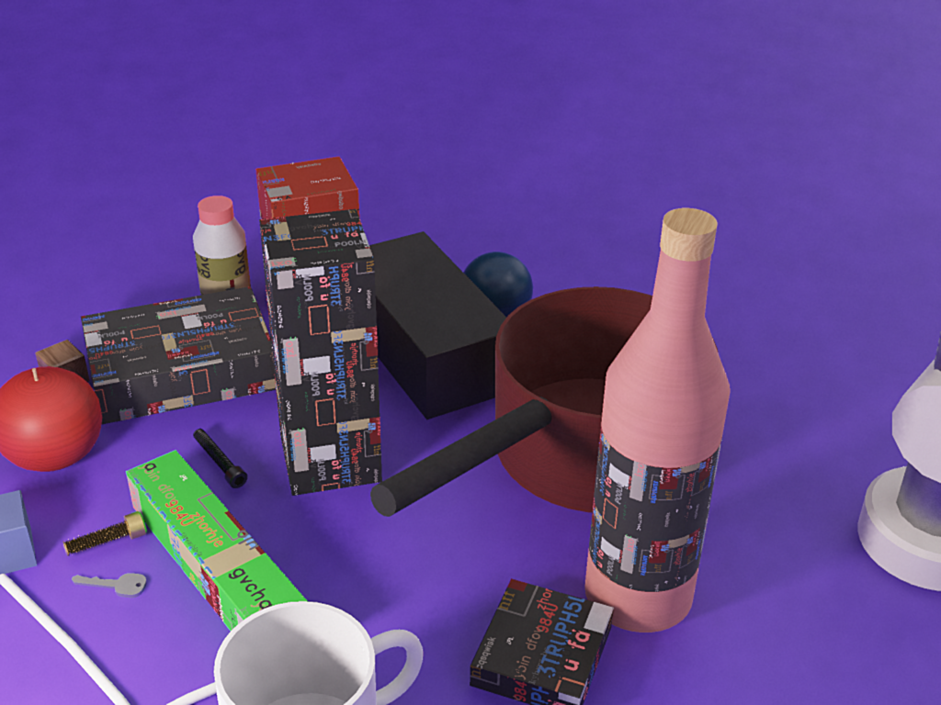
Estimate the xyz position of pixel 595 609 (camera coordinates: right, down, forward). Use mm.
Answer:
(83, 172, 834)

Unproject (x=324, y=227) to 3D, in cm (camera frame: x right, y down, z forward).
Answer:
(-10.2, -8.8, 87.5)

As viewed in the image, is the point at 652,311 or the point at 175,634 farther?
the point at 175,634

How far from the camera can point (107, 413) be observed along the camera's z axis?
1008 mm

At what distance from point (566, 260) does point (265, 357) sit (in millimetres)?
344

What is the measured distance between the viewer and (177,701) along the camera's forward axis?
2.580ft

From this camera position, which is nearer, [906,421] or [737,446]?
[906,421]

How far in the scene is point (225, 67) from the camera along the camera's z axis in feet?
5.199

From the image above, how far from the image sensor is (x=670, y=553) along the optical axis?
80.3 centimetres

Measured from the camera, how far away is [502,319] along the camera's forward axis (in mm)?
1028

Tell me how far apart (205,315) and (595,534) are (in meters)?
0.423

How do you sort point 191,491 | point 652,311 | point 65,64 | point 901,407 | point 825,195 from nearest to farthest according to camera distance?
1. point 652,311
2. point 901,407
3. point 191,491
4. point 825,195
5. point 65,64

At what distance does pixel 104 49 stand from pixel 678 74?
2.449 ft

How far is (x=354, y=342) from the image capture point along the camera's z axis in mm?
878

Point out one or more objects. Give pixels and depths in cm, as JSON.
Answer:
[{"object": "bottle", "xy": [220, 247], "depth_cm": 109.9}, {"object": "ball", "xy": [502, 280], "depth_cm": 109.1}]

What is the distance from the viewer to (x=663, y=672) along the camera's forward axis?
820 mm

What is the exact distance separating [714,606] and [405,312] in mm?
350

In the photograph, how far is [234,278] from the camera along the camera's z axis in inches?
44.18
